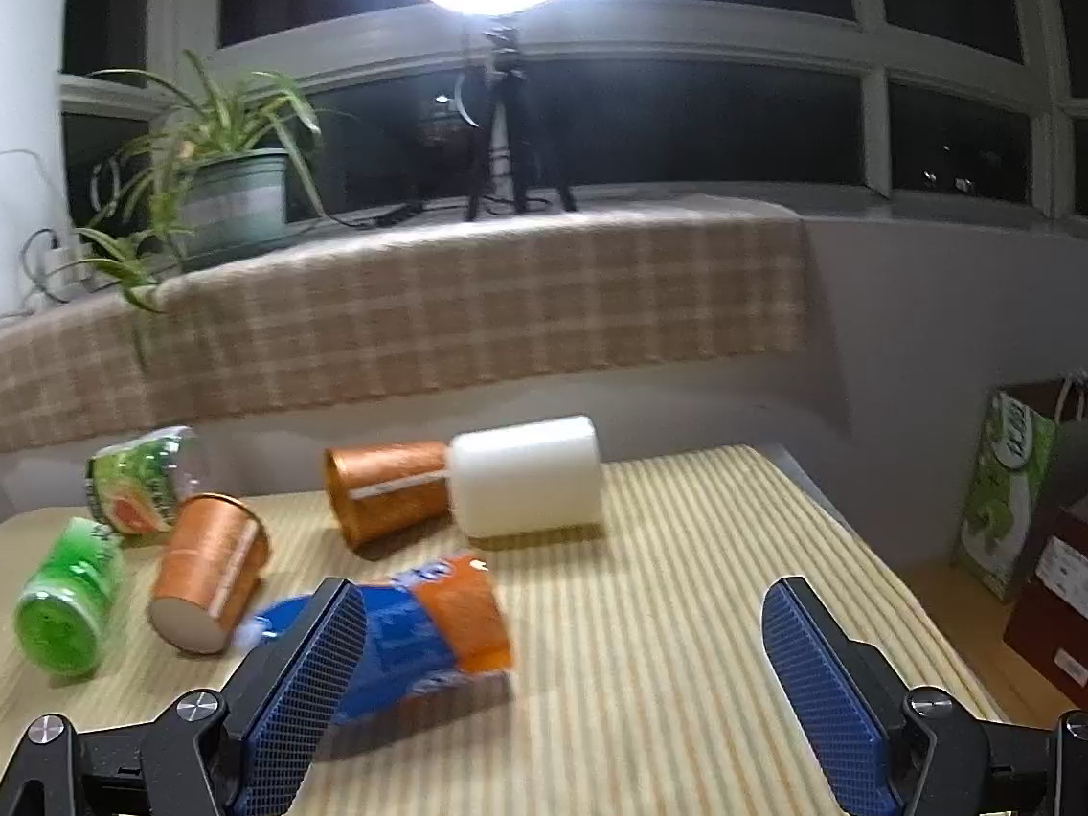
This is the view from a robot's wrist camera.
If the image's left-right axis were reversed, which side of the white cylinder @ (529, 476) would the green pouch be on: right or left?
right
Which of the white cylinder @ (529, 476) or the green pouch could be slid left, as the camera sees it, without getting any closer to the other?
the green pouch
